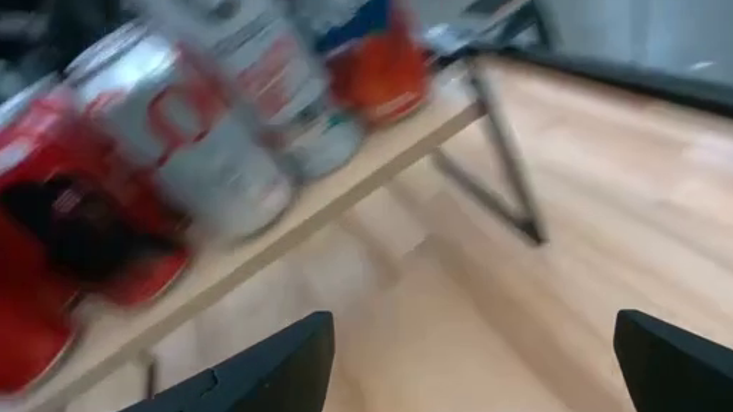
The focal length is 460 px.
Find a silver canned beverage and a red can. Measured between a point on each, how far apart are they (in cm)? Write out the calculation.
Silver canned beverage: pixel (152, 102), depth ~ 24.0 cm
Red can: pixel (79, 223), depth ~ 25.9 cm
Gap in the image plane ~ 8.2 cm
Depth gap = 25.9 - 24.0 = 1.9 cm
Straight-line distance = sqrt(gap in the image plane**2 + depth gap**2) = sqrt(8.2**2 + 1.9**2) = 8.4 cm
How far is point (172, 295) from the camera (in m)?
0.301
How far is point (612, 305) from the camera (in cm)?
33.1
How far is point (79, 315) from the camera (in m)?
0.341
